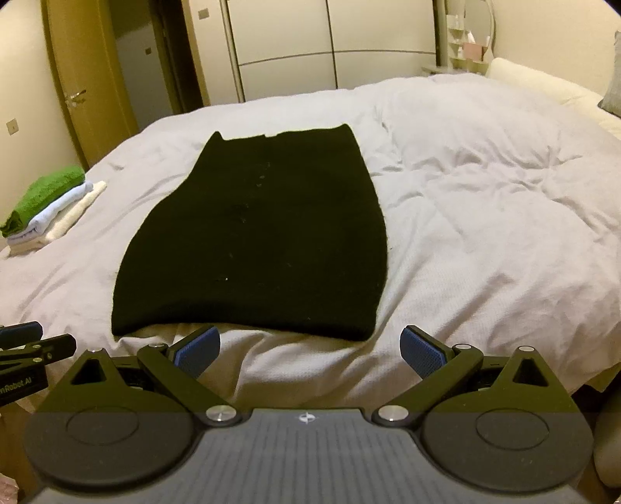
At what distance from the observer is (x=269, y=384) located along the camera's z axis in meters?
0.28

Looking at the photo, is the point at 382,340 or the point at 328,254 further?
the point at 328,254

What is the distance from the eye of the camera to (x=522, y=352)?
0.07 metres

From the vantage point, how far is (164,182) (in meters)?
0.66

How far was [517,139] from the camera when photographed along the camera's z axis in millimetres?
546

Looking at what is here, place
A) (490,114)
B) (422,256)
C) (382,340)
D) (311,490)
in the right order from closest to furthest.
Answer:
(311,490)
(382,340)
(422,256)
(490,114)

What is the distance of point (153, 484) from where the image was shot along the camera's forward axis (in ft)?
0.11

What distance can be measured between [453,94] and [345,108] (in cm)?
40.8

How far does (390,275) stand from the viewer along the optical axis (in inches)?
13.11

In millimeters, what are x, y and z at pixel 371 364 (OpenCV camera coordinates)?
(64, 103, 272)

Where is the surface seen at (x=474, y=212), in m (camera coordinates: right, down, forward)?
(0.273, -0.083, 0.412)

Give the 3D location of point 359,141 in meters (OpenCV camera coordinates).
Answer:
(0.137, -0.322, 0.713)

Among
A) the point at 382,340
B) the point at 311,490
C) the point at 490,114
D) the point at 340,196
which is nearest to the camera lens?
the point at 311,490

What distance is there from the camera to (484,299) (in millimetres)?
286

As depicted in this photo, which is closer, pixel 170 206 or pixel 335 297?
pixel 335 297

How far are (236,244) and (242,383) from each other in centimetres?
18.9

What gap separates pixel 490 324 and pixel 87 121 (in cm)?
243.3

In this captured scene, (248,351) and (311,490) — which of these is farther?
(248,351)

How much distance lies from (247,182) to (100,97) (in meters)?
2.12

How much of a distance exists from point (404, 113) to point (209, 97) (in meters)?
1.91

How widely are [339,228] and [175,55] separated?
3656 millimetres

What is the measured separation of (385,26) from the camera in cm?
166.1

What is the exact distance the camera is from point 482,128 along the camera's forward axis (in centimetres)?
57.7
